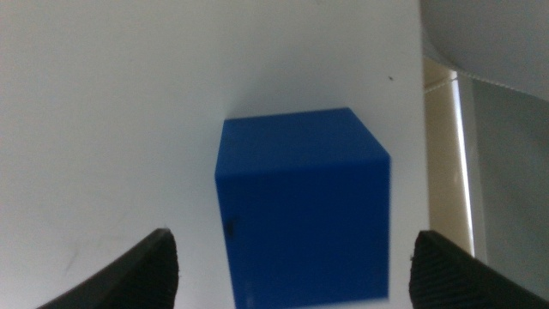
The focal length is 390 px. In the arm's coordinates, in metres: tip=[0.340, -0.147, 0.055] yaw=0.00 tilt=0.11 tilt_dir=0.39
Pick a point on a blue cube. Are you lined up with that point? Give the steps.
Blue cube: pixel (299, 202)
Going straight down, the gripper lands at: (292, 261)
Gap right in the image ~ 0.002 m
Gap up in the image ~ 0.020 m
Image right, in the arm's axes = (cos(yaw), sin(yaw)) = (cos(0.00), sin(0.00)) = (1.000, 0.000)
Image up, in the arm's axes = (-sin(yaw), cos(yaw)) = (0.000, 1.000)
Move = gap right * image right + gap up * image up = 0.002 * (1.000, 0.000) + 0.020 * (0.000, 1.000) = (0.002, 0.020) m
Target = tip + move = (0.340, -0.147) + (0.002, 0.020) = (0.342, -0.127) m
Length of the move = sqrt(0.002**2 + 0.020**2) = 0.02010 m
Lined up (within 0.02 m)? 0.02010 >= 0.02, so no
